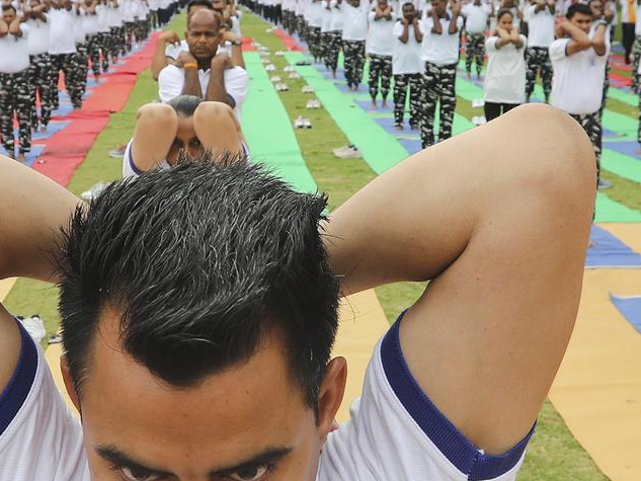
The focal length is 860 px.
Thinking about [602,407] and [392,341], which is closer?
[392,341]

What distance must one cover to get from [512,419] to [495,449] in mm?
51

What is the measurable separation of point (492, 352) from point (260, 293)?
362mm

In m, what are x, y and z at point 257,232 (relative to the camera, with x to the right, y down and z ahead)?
(-0.08, -0.01, 1.08)

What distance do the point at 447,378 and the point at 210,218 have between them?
417 mm

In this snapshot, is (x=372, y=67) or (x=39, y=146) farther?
(x=372, y=67)

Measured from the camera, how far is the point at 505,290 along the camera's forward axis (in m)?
1.19

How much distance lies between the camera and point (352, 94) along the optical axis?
16.9 m

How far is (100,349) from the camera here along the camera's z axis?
3.62ft

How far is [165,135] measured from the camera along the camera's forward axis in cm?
341

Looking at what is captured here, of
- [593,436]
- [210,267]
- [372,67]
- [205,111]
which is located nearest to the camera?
[210,267]

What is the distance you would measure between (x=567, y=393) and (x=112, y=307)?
438 centimetres

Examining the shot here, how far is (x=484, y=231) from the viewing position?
119 cm

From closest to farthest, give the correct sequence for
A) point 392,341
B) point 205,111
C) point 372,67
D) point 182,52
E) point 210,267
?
point 210,267 < point 392,341 < point 205,111 < point 182,52 < point 372,67

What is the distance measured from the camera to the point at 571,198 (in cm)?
119

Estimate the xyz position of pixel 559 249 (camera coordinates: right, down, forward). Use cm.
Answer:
(32, 1, 120)

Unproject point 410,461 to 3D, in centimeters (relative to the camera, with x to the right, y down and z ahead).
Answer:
(13, 32, 128)

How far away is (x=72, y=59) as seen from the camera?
48.4 feet

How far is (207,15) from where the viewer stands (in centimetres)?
607

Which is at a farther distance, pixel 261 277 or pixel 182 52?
pixel 182 52

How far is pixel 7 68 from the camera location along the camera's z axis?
10.7 metres

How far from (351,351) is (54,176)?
18.2 ft

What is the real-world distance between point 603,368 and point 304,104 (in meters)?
10.8
